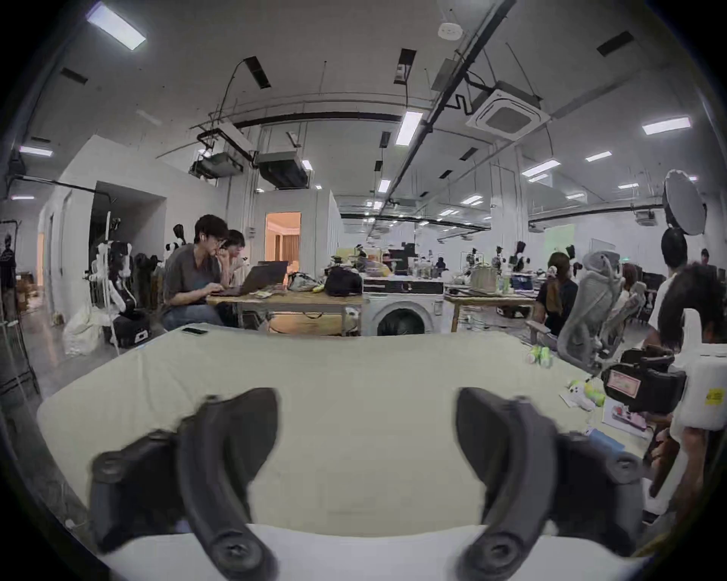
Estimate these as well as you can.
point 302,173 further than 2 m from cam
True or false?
True
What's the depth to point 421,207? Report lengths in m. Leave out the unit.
8.34
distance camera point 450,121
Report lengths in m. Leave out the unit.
4.57
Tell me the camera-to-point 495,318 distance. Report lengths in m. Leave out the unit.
3.61
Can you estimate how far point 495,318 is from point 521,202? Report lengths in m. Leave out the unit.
4.43
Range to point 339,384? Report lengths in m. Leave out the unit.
0.64
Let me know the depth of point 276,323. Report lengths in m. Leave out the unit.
1.66
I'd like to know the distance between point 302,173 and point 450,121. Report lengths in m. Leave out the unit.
4.48
